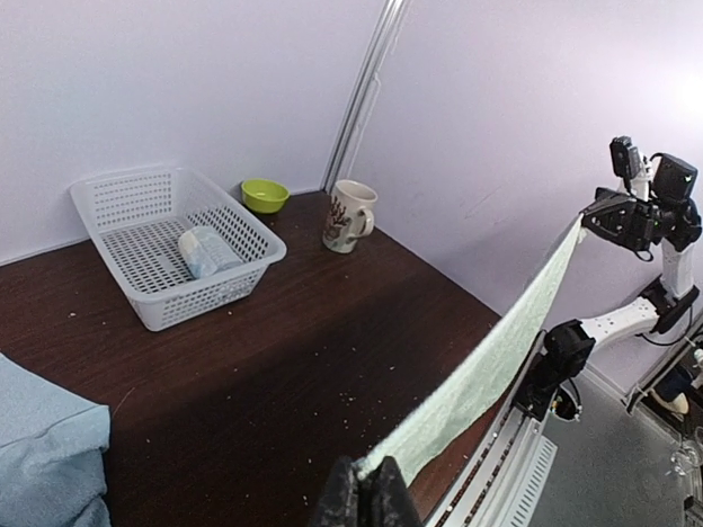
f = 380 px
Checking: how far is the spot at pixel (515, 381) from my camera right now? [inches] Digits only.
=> 26
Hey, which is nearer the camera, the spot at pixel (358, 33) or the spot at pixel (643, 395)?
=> spot at pixel (643, 395)
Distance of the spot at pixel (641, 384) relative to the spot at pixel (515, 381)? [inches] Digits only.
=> 15
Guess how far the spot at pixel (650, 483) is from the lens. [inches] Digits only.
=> 20
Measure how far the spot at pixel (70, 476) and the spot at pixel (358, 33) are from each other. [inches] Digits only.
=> 41
